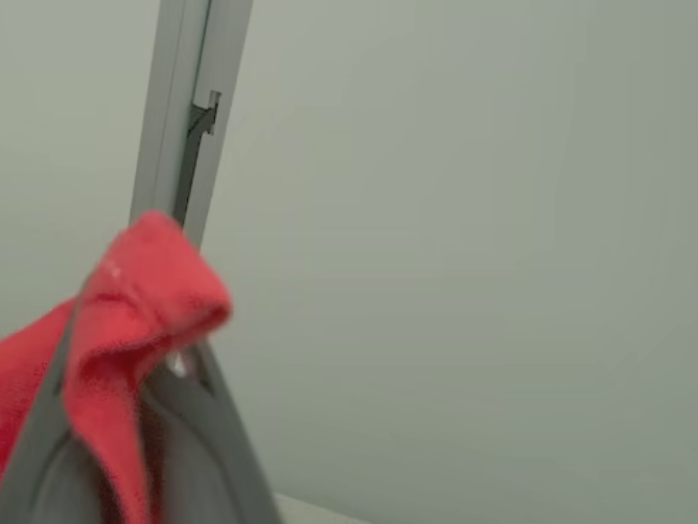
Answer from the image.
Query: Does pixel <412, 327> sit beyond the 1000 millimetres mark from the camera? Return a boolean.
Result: False
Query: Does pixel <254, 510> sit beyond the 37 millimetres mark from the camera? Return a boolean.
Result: True
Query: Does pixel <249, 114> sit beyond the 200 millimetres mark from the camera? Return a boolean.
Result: True
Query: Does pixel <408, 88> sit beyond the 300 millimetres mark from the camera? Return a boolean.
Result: True
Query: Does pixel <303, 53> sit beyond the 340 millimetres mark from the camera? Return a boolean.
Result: True
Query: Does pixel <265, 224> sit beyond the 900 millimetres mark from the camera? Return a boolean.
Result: False
